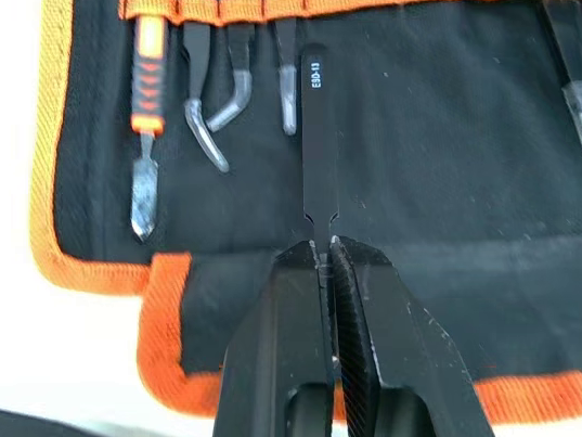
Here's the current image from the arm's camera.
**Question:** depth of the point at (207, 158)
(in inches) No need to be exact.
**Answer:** 5

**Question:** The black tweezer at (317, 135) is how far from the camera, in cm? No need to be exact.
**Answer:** 13

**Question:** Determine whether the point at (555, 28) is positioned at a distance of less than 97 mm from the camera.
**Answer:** no

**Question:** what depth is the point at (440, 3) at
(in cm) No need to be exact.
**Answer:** 14

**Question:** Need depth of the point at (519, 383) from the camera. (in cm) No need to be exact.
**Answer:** 11

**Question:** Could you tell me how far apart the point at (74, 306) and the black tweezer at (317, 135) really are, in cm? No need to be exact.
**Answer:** 9

